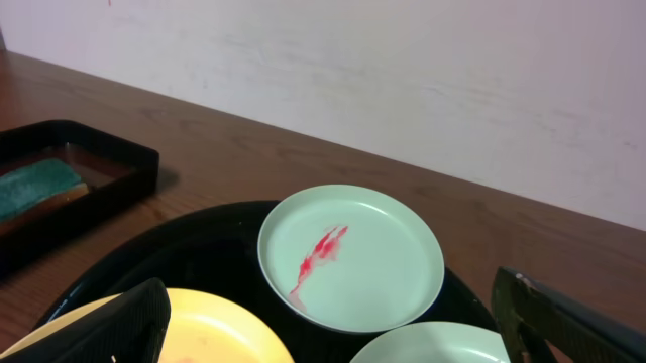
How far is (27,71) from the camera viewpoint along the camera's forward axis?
69.4cm

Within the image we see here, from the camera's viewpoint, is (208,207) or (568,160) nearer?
(208,207)

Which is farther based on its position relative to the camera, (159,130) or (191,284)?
(159,130)

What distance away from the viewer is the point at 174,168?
461 millimetres

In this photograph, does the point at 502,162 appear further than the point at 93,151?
Yes

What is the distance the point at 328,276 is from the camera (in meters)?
0.318

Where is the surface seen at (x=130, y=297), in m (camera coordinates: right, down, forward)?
(-0.046, 0.029, 0.080)

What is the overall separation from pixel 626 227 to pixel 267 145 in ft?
2.057

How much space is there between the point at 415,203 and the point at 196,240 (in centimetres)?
31.7

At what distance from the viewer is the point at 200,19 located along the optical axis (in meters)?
0.619

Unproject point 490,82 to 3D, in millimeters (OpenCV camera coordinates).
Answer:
(272, -157, 522)

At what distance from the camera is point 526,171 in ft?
1.843

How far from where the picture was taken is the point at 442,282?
1.012 ft

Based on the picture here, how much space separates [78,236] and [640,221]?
0.804 meters

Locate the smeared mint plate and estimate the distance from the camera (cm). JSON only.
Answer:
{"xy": [352, 256], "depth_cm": 34.3}

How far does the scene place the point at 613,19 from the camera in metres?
0.446

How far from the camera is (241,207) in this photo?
1.261 ft

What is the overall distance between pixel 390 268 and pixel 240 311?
0.155 meters
